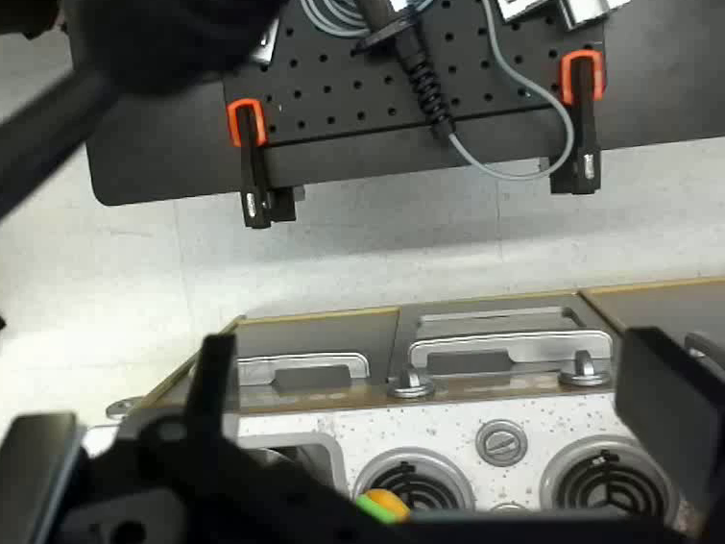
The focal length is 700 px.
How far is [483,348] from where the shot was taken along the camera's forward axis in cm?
89.9

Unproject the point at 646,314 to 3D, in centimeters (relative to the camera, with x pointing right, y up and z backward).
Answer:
(40.5, -6.1, -104.4)

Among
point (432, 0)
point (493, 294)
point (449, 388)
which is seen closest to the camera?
point (432, 0)

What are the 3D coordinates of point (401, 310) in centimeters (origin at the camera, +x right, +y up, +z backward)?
(7.3, -7.3, -133.7)

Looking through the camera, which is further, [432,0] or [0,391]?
[0,391]

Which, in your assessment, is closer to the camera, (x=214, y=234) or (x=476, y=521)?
(x=476, y=521)

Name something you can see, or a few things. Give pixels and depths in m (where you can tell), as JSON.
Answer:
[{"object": "toy", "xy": [392, 504]}, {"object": "sink", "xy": [328, 452], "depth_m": 0.793}, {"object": "black table", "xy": [704, 58], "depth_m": 0.665}]

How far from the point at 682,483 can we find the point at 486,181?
1198mm

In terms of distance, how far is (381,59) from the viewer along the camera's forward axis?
670 millimetres

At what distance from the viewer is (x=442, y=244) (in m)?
1.337

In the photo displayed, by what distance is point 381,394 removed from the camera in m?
0.832

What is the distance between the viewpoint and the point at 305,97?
0.682 metres

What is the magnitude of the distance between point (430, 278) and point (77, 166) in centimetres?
75.1

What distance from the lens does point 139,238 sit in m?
1.418

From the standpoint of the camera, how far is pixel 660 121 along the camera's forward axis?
677 mm

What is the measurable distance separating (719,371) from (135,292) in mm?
1088

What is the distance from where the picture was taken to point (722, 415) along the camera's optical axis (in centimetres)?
13.0

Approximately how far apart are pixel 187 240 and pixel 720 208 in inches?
38.69
